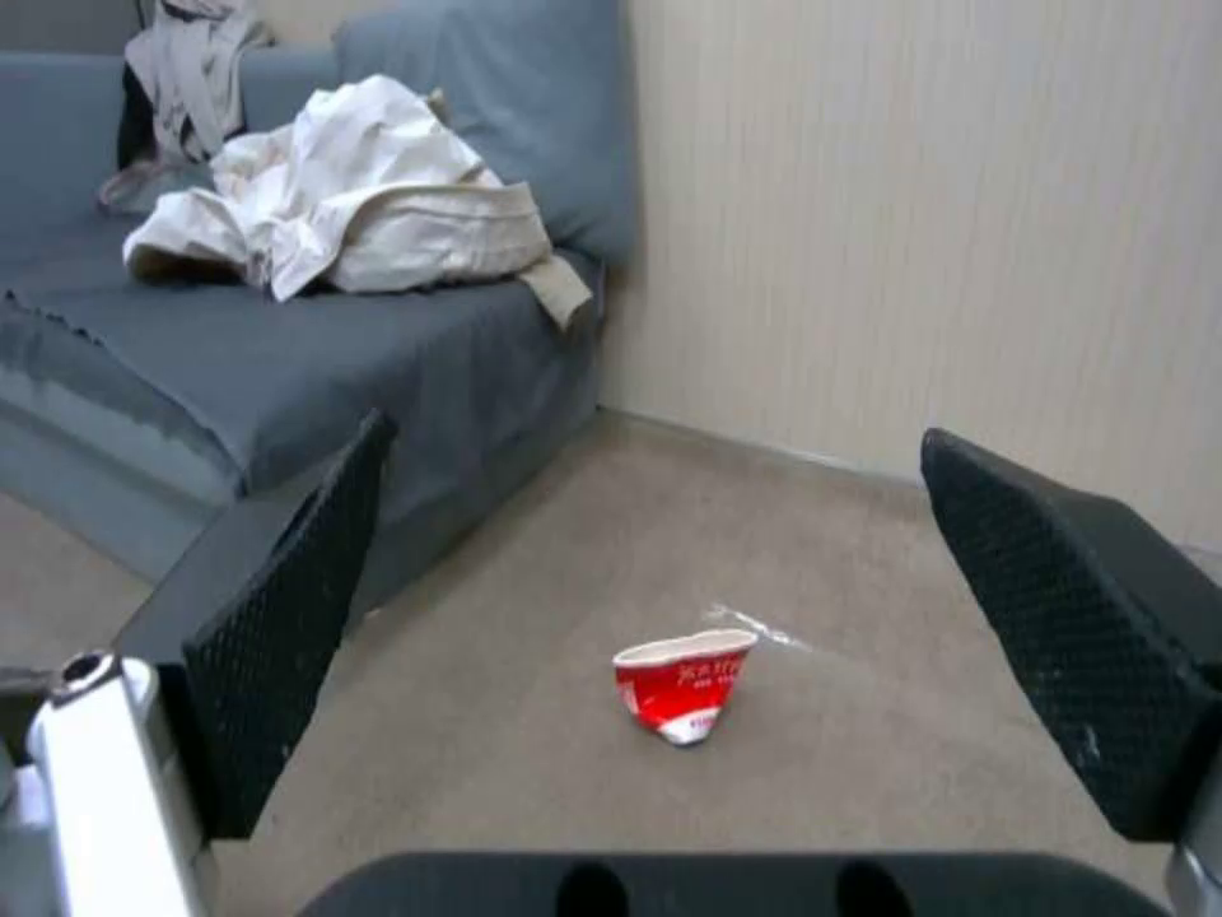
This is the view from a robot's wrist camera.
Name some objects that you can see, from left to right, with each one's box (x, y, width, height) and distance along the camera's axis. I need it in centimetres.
blue-gray sofa: [0, 0, 636, 613]; 71.3 cm
blue-gray cushion: [0, 52, 123, 213]; 139.8 cm
white cloth jacket: [123, 76, 469, 251]; 86.7 cm
white cloth jacket: [125, 0, 146, 162]; 140.3 cm
blue-gray cushion: [241, 47, 98, 84]; 131.0 cm
blue-gray cushion: [335, 0, 301, 264]; 104.1 cm
red paper cup: [614, 629, 143, 117]; 66.1 cm

